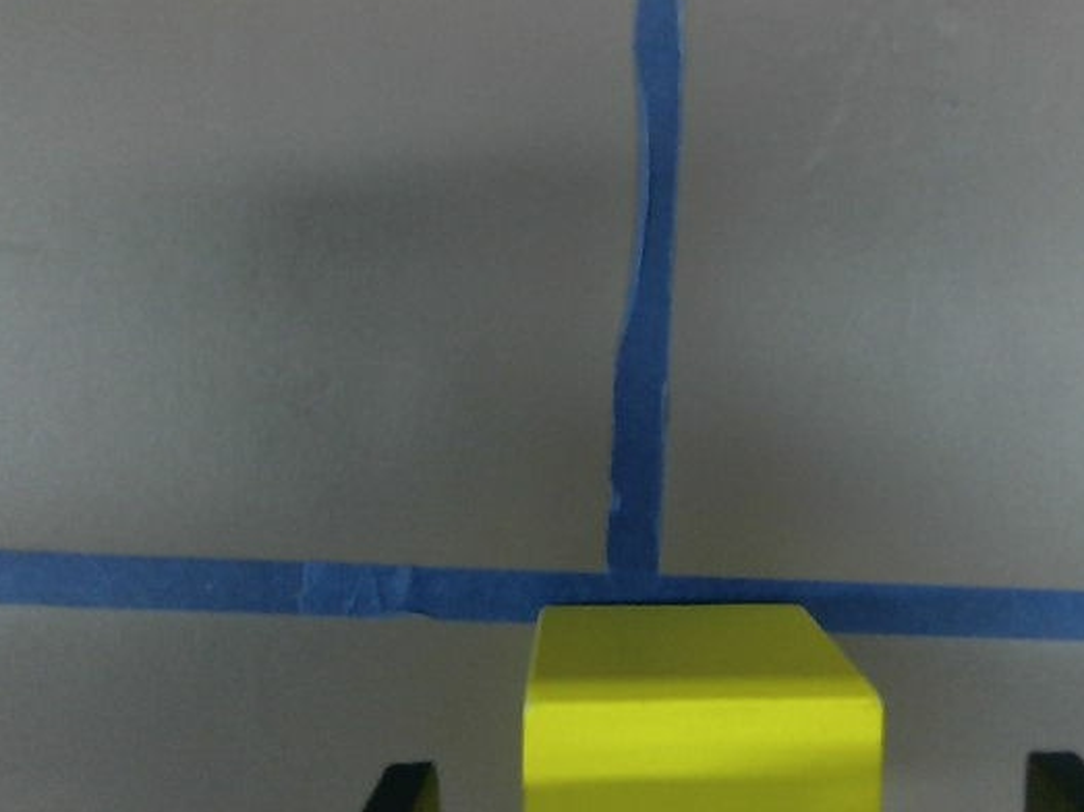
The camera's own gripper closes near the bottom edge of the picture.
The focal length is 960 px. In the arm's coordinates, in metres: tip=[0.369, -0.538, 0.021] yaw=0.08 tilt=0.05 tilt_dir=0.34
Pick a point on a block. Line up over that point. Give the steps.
Block: at (697, 761)
Going straight down, the gripper lands at: (724, 778)
Error right in the image ≈ -0.007 m
Error up in the image ≈ 0.015 m
Image right, in the arm's axes = (cos(yaw), sin(yaw)) = (cos(0.08), sin(0.08)) = (0.997, 0.080)
Image up, in the arm's axes = (-sin(yaw), cos(yaw)) = (-0.080, 0.997)
Move = error right × image right + error up × image up = -0.007 × (0.997, 0.080) + 0.015 × (-0.080, 0.997) = (-0.008, 0.014) m
Goal = tip + move = (0.369, -0.538) + (-0.008, 0.014) = (0.361, -0.524) m
Distance to move = √((-0.008)² + 0.014²) = 0.016 m
Lined up to begin with (within 0.02 m)? 0.016 < 0.02, so yes
